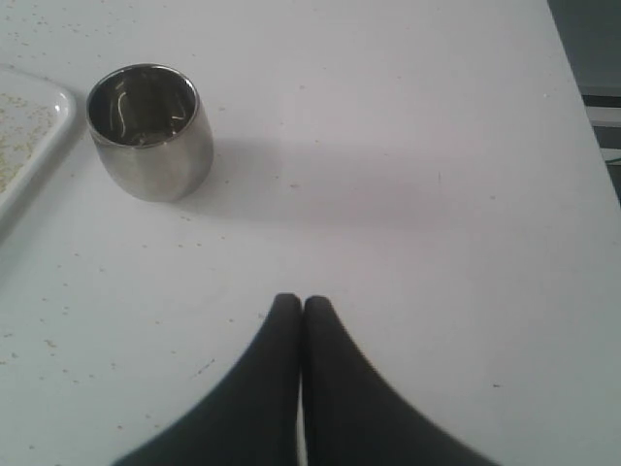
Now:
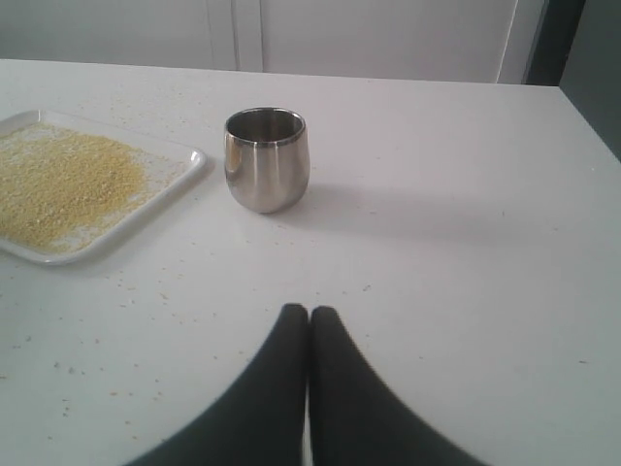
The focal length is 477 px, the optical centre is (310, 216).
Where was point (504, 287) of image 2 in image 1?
[432, 293]
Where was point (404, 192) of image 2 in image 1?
[330, 149]
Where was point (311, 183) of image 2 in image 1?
[219, 143]
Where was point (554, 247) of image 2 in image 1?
[488, 228]
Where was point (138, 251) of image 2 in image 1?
[8, 273]
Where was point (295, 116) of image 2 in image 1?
[185, 81]
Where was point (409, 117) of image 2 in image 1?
[339, 9]
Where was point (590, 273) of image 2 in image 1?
[521, 265]
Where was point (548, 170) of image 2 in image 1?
[494, 102]
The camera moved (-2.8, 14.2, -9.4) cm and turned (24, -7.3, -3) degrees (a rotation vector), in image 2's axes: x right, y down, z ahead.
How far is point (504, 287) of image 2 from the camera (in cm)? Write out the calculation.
Match in image 1: (432, 293)
Lens distortion: small
With the camera's turn undone = (432, 293) rotated by (-24, 7.3, 3) degrees = (519, 549)
Shift in y = 549 - 287 = 262 px
Pixels from centre = 549 - 216 = 333 px
Depth = (focal length * move down - pixels from centre * move ahead) / shift = (477 * 14.2 - 333 * (-9.4)) / 262 = (6773.4 - (-3130.2)) / 262 = 9903.6 / 262 = 37.8 cm
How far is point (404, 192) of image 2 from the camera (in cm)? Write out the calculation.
Match in image 1: (330, 149)
Lens distortion: small
With the camera's turn undone = (330, 149) rotated by (-24, 7.3, 3) degrees = (392, 356)
Shift in y = 356 - 192 = 164 px
Pixels from centre = 356 - 216 = 140 px
Depth = (focal length * move down - pixels from centre * move ahead) / shift = (477 * 14.2 - 140 * (-9.4)) / 164 = (6773.4 - (-1316)) / 164 = 8089.4 / 164 = 49.3 cm
